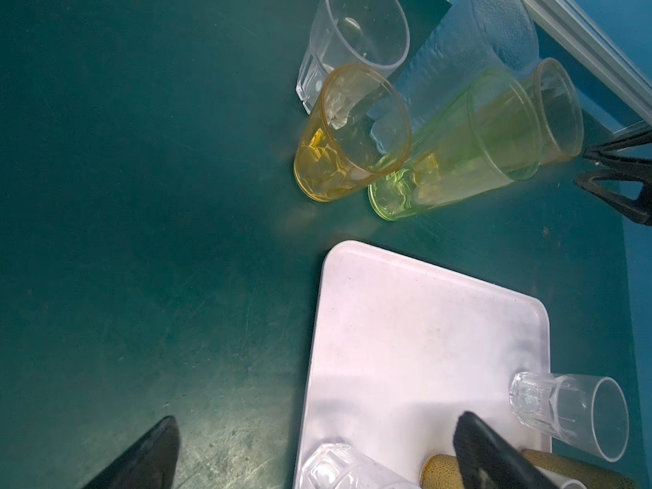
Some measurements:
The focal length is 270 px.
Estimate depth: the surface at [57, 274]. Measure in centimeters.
I'd estimate 18 centimeters.
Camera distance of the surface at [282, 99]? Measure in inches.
Depth: 12 inches.
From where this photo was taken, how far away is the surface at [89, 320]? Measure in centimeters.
Around 19 centimeters.
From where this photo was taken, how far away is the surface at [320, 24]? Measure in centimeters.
The camera is 23 centimeters from the surface at [320, 24].
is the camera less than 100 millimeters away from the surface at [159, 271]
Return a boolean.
False
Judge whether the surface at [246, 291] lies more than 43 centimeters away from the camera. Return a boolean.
False
